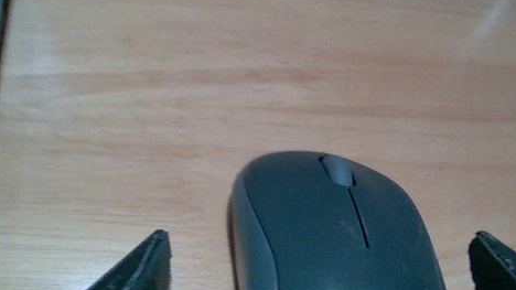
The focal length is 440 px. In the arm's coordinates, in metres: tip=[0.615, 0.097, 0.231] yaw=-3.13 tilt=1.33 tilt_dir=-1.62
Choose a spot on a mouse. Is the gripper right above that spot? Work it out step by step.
Mouse: pixel (341, 289)
Going straight down, the gripper lands at: (299, 276)
Gap right in the image: about 0.010 m
Gap up in the image: about -0.004 m
Image right, in the arm's axes = (cos(yaw), sin(yaw)) = (cos(-3.13), sin(-3.13)) = (-1.000, -0.012)
Image up, in the arm's axes = (-sin(yaw), cos(yaw)) = (0.012, -1.000)
Move = gap right * image right + gap up * image up = 0.010 * (-1.000, -0.012) + (-0.004) * (0.012, -1.000) = (-0.010, 0.004) m
Target = tip + move = (0.615, 0.097) + (-0.010, 0.004) = (0.605, 0.101) m
Distance to move = sqrt((-0.010)^2 + 0.004^2) = 0.011 m
Lined up (within 0.02 m)? 0.011 < 0.02, so yes
